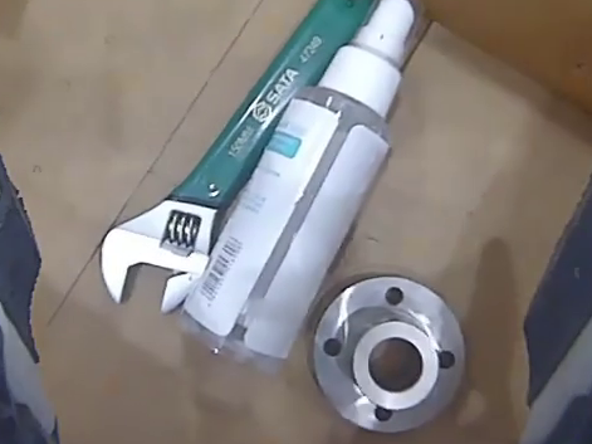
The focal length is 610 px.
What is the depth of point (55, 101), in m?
0.24
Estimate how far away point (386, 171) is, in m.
0.23
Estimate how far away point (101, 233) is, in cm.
23.5
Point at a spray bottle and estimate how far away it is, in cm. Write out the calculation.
Location: (285, 228)
Edge pixels: (265, 150), (364, 200)
Span in the image = sqrt((364 - 265)^2 + (200 - 150)^2) = 111 px
Real span ≈ 3.7 cm
Distance from the camera = focal length * real span / span in the image = 610 * 3.7 / 111 = 20.3 cm
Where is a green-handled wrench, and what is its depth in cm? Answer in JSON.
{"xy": [174, 233], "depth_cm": 22.7}
